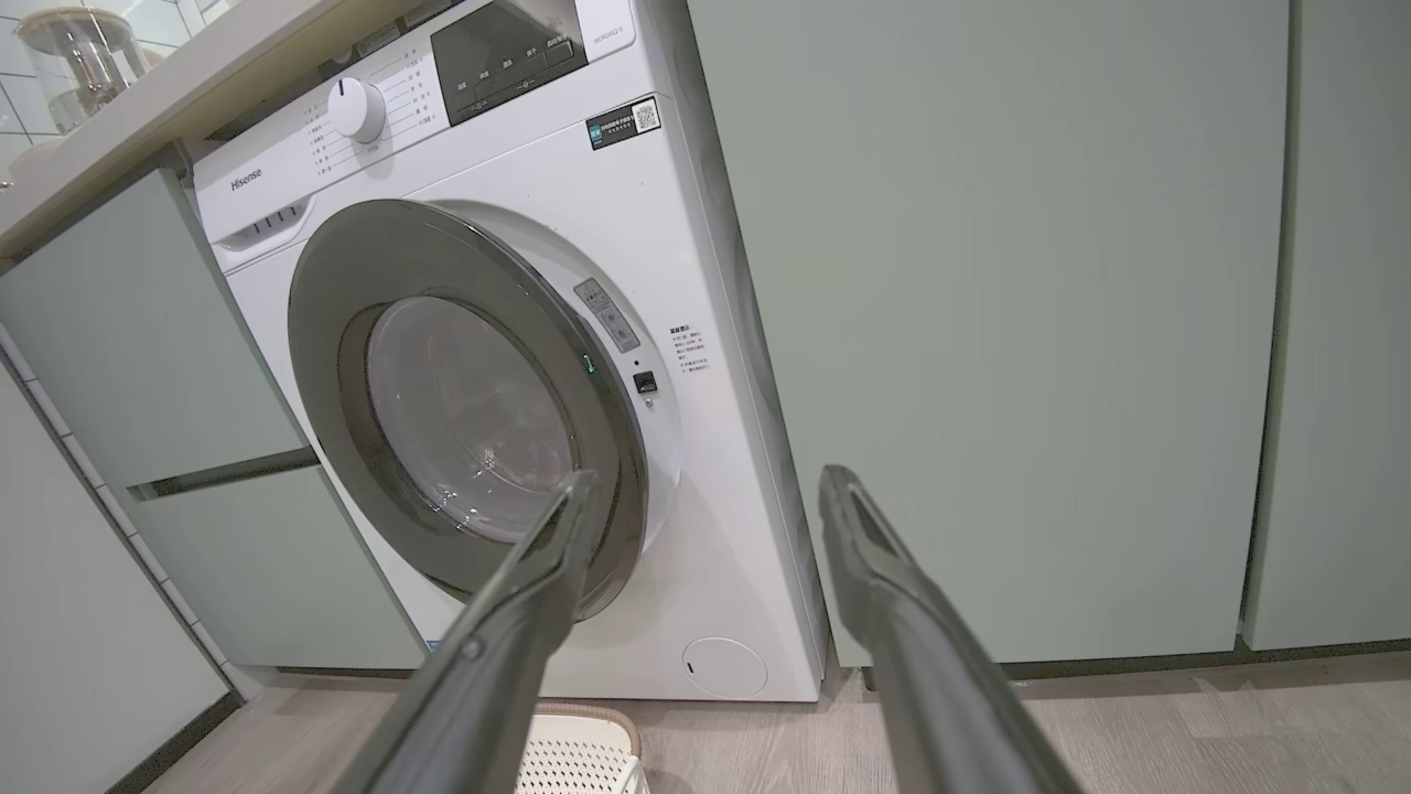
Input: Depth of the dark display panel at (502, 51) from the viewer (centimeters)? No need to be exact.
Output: Approx. 48 centimeters.
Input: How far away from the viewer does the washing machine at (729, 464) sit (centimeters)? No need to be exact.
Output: Approx. 57 centimeters.
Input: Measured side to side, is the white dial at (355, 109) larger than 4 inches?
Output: No.
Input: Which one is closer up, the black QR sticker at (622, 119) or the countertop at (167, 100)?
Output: The black QR sticker.
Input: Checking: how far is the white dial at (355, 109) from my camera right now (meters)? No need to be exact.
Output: Approx. 0.50 meters.
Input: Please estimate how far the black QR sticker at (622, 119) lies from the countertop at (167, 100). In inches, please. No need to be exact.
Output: Approx. 21 inches.
